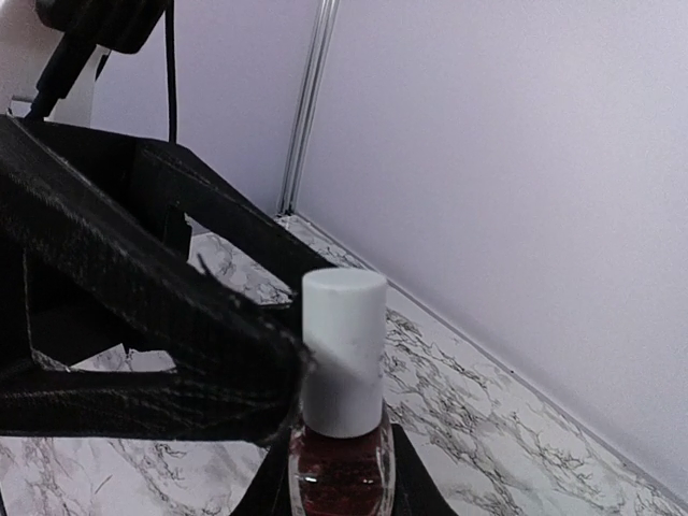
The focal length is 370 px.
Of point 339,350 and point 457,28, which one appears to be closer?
point 339,350

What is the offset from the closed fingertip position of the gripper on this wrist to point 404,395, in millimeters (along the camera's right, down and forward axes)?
(98, 145, 396)

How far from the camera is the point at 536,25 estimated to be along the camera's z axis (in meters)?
0.447

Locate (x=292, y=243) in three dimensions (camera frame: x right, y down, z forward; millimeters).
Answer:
(-10, -3, 86)

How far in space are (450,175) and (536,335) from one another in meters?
0.317

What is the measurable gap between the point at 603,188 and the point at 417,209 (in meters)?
0.344

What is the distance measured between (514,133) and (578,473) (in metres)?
0.537

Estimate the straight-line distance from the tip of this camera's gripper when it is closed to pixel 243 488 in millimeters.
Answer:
318

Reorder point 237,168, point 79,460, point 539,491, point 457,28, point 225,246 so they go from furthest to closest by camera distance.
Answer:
1. point 237,168
2. point 225,246
3. point 457,28
4. point 539,491
5. point 79,460

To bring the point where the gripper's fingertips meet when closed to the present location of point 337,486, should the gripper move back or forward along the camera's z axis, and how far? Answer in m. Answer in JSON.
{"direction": "back", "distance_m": 0.033}

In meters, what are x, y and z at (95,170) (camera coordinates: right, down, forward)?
(-0.068, -0.024, 0.088)

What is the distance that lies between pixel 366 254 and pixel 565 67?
1.769 ft

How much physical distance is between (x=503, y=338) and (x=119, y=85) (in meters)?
0.807

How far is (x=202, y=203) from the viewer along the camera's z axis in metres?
0.094

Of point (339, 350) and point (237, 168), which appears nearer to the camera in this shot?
point (339, 350)

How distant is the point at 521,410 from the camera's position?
19.52 inches

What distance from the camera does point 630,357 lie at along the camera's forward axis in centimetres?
43.6

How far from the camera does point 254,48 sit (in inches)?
26.45

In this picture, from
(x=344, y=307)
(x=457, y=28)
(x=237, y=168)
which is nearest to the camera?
(x=344, y=307)

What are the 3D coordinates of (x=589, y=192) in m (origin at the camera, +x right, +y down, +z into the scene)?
(0.380, -0.092, 0.457)

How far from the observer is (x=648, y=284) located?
1.333 ft

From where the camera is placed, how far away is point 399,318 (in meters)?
0.636

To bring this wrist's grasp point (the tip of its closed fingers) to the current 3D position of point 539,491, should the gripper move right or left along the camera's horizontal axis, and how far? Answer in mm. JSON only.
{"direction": "right", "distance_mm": 270}

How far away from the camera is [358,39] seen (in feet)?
2.293

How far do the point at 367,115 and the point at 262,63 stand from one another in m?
0.249

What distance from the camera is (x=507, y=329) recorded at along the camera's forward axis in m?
0.594

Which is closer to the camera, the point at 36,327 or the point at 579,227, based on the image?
the point at 36,327
